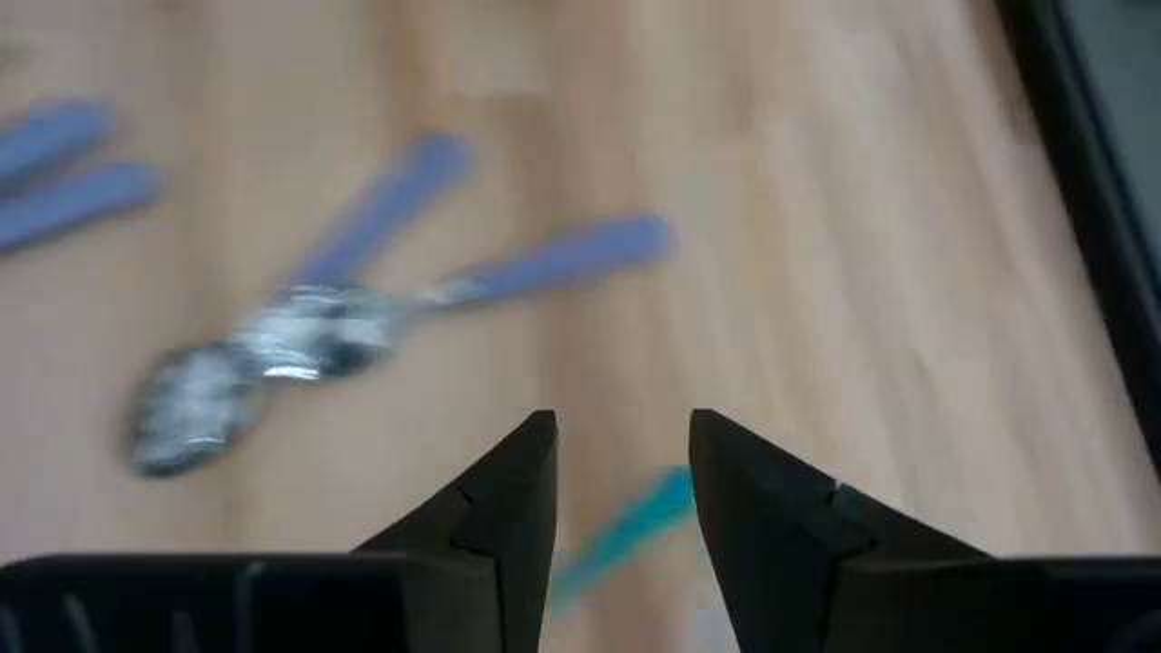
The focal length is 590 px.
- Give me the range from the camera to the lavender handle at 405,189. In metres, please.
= 0.23
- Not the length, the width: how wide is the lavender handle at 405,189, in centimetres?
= 2
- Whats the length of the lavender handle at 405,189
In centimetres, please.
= 8
